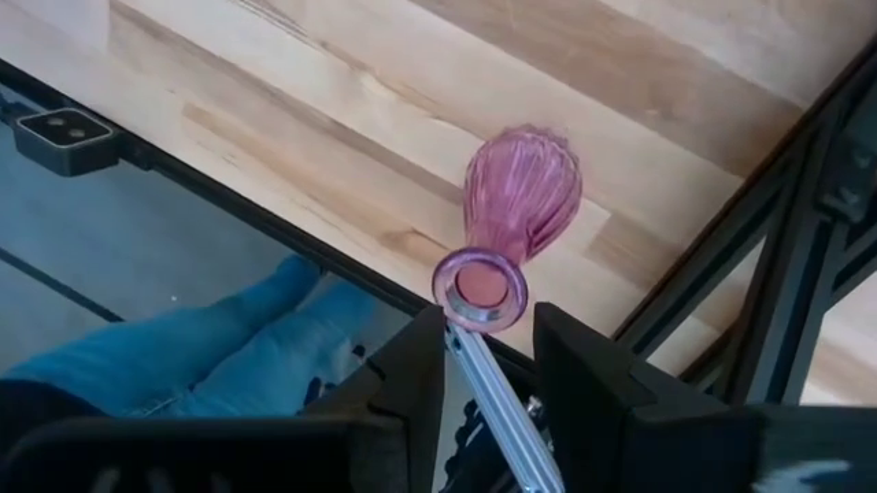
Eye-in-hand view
Measure the gap from the fingertips to the ribbed pink vase at (x=522, y=191).
0.128 metres.
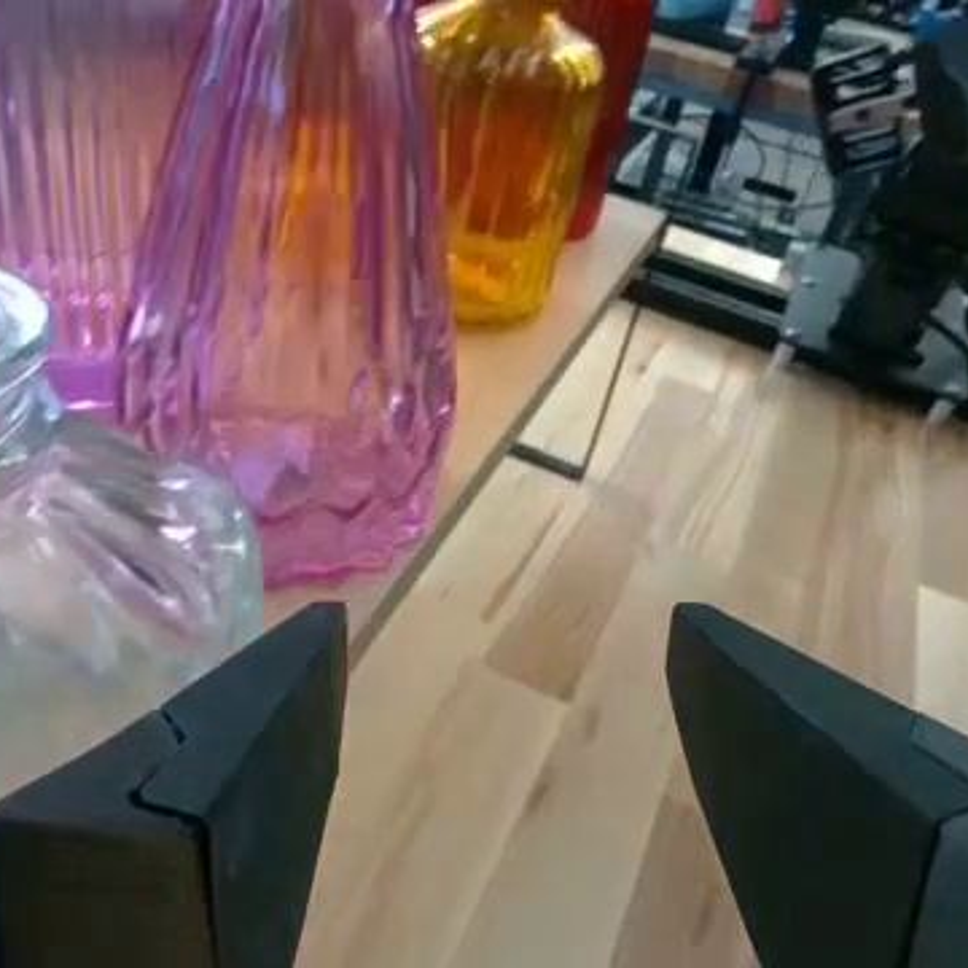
Measure the gap from the fingertips to the yellow vase at (x=517, y=65).
0.173 metres.
